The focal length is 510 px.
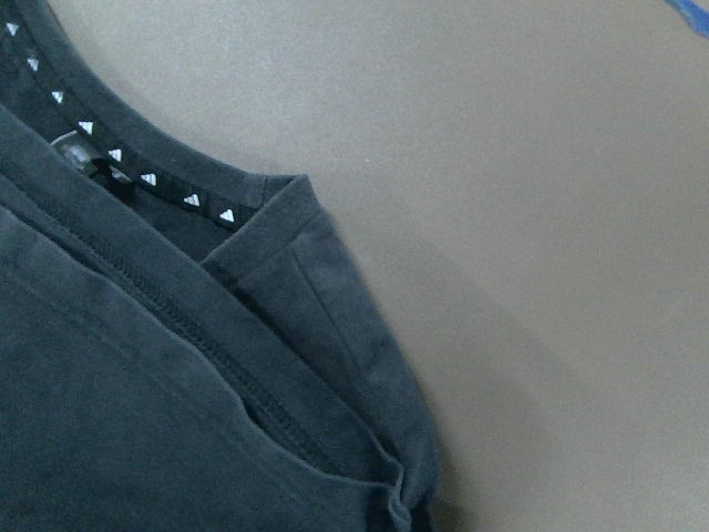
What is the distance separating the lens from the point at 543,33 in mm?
207

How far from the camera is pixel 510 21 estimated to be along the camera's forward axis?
20.9 centimetres

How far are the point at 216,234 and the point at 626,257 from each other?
0.160 meters

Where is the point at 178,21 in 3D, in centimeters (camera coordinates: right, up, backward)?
(-7.7, 10.5, -22.2)

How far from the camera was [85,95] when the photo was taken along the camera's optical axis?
0.219 metres

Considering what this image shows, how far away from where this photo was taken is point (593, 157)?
20.0 cm

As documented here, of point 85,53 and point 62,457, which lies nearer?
point 62,457

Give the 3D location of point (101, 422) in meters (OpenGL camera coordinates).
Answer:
(-0.096, -0.060, -0.192)

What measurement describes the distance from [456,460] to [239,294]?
0.336 ft

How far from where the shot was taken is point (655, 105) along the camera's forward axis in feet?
0.656

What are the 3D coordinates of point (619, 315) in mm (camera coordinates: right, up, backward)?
(99, -19, -192)

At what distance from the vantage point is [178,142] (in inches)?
8.31

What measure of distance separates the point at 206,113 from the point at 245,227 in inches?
2.14

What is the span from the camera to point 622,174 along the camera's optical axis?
0.198 meters

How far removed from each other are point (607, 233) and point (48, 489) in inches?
9.05

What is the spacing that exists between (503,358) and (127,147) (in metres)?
0.173

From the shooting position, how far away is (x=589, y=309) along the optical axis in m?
0.193

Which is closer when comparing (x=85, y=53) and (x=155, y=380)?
(x=155, y=380)

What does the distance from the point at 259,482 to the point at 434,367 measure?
7.5 cm

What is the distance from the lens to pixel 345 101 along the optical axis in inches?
8.31
